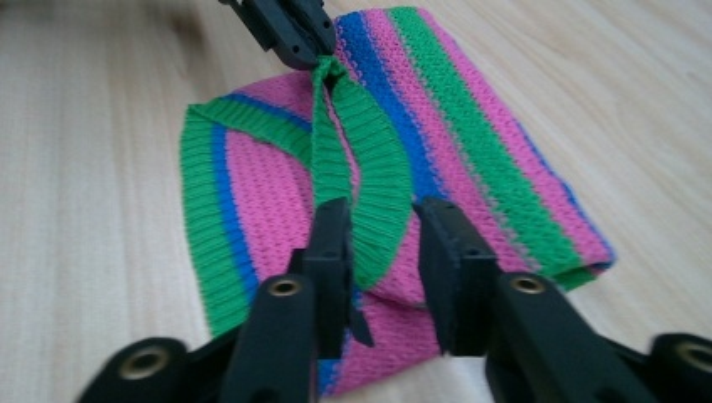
Q: Between point (240,49) and point (382,125), which is nearer the lens? Answer in a sentence.
A: Point (382,125) sits closer.
Q: I want to know how far the ribbed hem at pixel (368,168) is from the camera. Tell me briefly.
A: About 6.6 inches.
Q: depth from camera for point (667,71)
Tell me briefly.
A: Around 9.1 inches.
Q: Estimate depth: point (350,109). Tell me briefly.
A: 7.4 inches from the camera.
